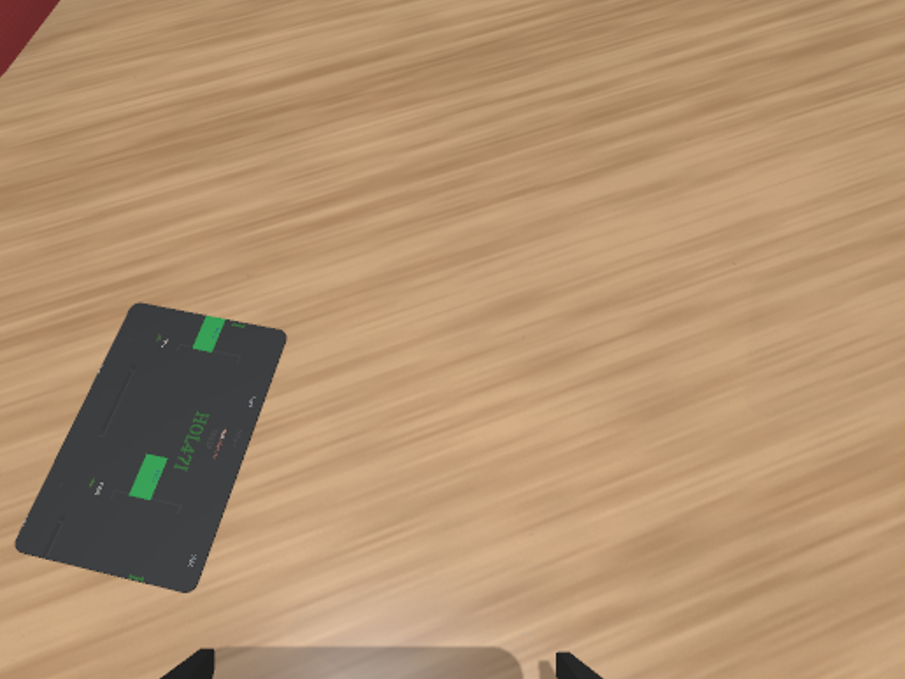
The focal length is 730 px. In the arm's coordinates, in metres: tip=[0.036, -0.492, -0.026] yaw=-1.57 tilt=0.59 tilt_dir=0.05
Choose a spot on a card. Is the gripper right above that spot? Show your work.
Card: at (155, 448)
Spot straight below the gripper: (388, 675)
Offset right in the picture: about -0.070 m
Offset up in the picture: about 0.063 m
Picture right, in the arm's axes = (cos(yaw), sin(yaw)) = (cos(-1.57), sin(-1.57)) = (0.001, -1.000)
Picture up, in the arm's axes = (-sin(yaw), cos(yaw)) = (1.000, 0.001)
Move = offset right * picture right + offset up * picture up = -0.070 * (0.001, -1.000) + 0.063 * (1.000, 0.001) = (0.063, 0.070) m
Goal = tip + move = (0.036, -0.492) + (0.063, 0.070) = (0.099, -0.422) m
Length of the move = sqrt(0.063^2 + 0.070^2) = 0.094 m
Lined up (within 0.02 m)? 0.094 >= 0.02, so no
